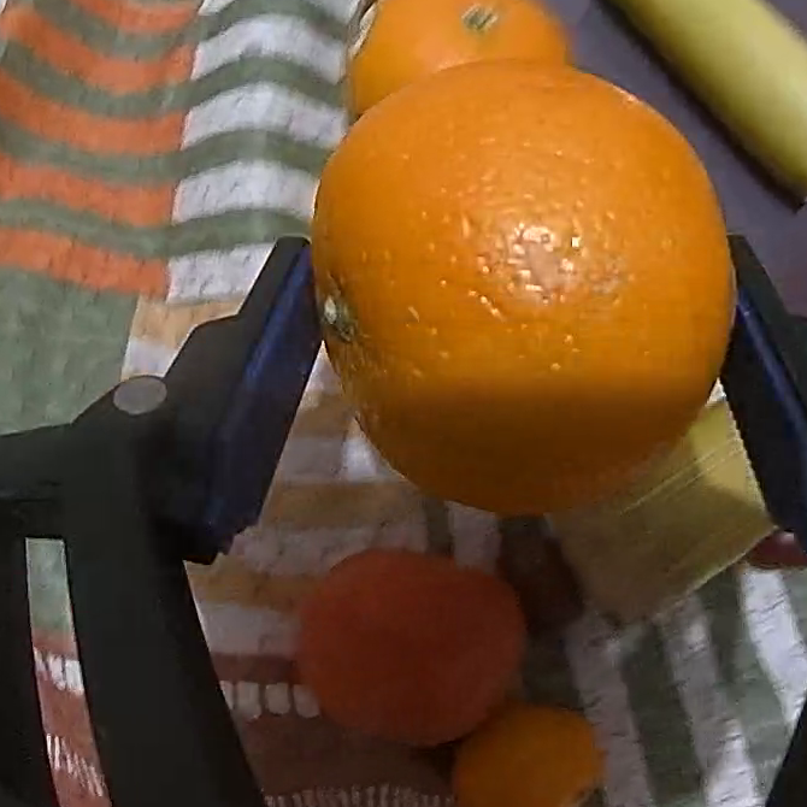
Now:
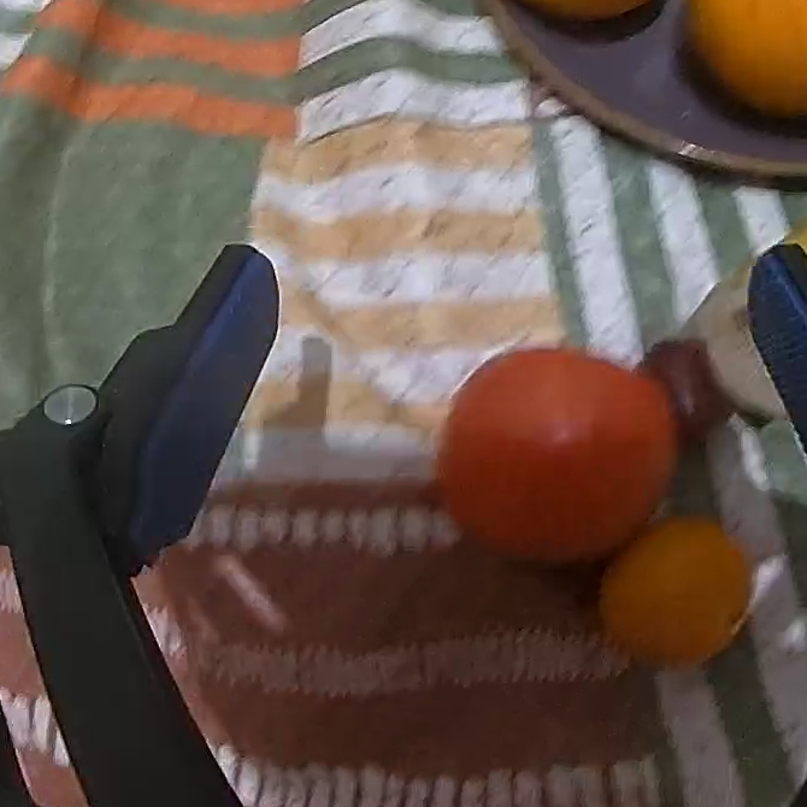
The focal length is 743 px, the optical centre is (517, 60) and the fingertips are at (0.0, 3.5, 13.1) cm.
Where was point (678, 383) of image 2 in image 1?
[532, 582]
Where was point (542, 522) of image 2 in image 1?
[399, 704]
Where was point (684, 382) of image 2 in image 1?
[538, 580]
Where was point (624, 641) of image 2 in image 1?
out of view
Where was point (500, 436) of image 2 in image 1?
[358, 624]
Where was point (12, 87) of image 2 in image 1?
out of view
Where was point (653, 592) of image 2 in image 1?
[500, 774]
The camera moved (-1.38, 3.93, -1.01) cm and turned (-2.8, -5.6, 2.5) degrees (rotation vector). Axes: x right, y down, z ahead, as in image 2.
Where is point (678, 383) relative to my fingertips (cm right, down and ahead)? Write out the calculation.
Match in image 1: (532, 582)
Lens distortion: too large to triangulate
Depth by eye: about 15.2 cm
Right of the camera: about 3.6 cm
Down from the camera: about 7.2 cm
From the fingertips = (right, down, depth) - fingertips = (3.6, 7.2, 15.2) - (0.0, 3.5, 13.1) = (3.6, 3.7, 2.1) cm
Would the fingertips close on that exact spot? no
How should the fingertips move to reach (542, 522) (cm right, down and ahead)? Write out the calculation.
Match in image 1: (399, 704)
Lens distortion: too large to triangulate
Depth by eye: about 11.9 cm
Right of the camera: about 0.5 cm
Down from the camera: about 8.6 cm
From the fingertips = (right, down, depth) - fingertips = (0.5, 8.6, 11.9) - (0.0, 3.5, 13.1) = (0.5, 5.1, -1.2) cm
Would the fingertips close on that exact spot? no
